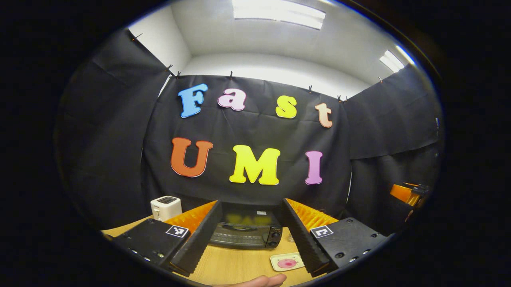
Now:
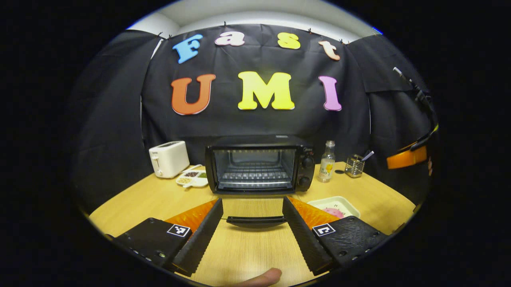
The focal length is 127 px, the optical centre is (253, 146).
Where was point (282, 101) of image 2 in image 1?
[268, 177]
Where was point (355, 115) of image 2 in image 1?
[334, 184]
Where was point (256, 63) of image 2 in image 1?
[251, 135]
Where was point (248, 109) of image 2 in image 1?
[238, 182]
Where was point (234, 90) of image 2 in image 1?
[227, 162]
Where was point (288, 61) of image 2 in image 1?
[281, 133]
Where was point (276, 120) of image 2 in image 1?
[261, 192]
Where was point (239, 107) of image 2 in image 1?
[230, 179]
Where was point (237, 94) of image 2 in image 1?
[230, 166]
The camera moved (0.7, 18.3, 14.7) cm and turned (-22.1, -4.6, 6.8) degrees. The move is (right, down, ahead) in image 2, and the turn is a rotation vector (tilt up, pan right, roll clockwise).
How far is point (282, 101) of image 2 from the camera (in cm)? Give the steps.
Match in image 1: (268, 177)
Lens distortion: too large to triangulate
Depth by eye: about 67.7 cm
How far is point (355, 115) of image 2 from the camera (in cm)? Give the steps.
Match in image 1: (334, 184)
Lens distortion: too large to triangulate
Depth by eye: about 67.9 cm
